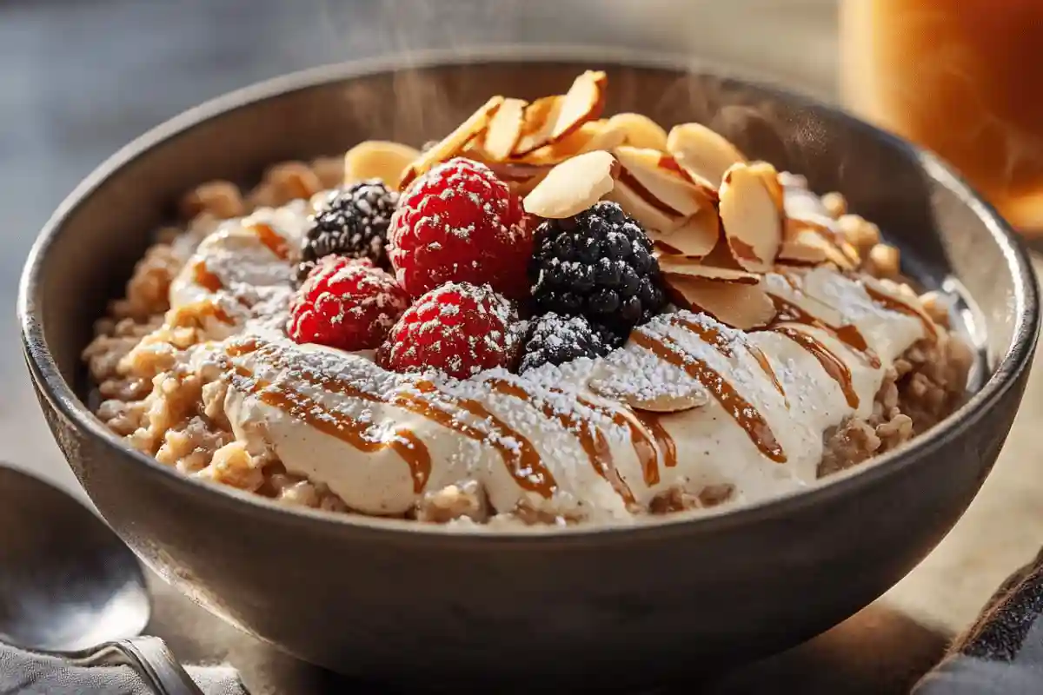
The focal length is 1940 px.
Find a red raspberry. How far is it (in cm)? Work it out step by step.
Pixel: (460, 231)
Edge pixels: (395, 214), (531, 251)
Apparent span = √((531 − 395)² + (251 − 214)²) = 141 px
Physical span ≈ 2.1 cm
Depth = focal length × physical span ÷ apparent span = 1940 × 2.1 ÷ 141 = 28.9 cm
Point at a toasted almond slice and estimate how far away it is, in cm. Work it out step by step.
Pixel: (752, 214)
Edge pixels: (747, 165), (756, 271)
Apparent span = √((756 − 747)² + (271 − 165)²) = 106 px
Physical span ≈ 1.7 cm
Depth = focal length × physical span ÷ apparent span = 1940 × 1.7 ÷ 106 = 31.1 cm
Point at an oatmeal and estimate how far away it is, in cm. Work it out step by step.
Pixel: (521, 328)
Edge pixels: (96, 328), (947, 322)
Apparent span = √((947 − 96)² + (328 − 322)²) = 851 px
Physical span ≈ 12.9 cm
Depth = focal length × physical span ÷ apparent span = 1940 × 12.9 ÷ 851 = 29.4 cm
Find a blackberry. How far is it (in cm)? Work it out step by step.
Pixel: (596, 269)
Edge pixels: (535, 238), (664, 302)
Apparent span = √((664 − 535)² + (302 − 238)²) = 144 px
Physical span ≈ 2.2 cm
Depth = focal length × physical span ÷ apparent span = 1940 × 2.2 ÷ 144 = 29.6 cm
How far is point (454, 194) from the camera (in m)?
0.291
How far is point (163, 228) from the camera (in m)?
0.356
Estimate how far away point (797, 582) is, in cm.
26.2
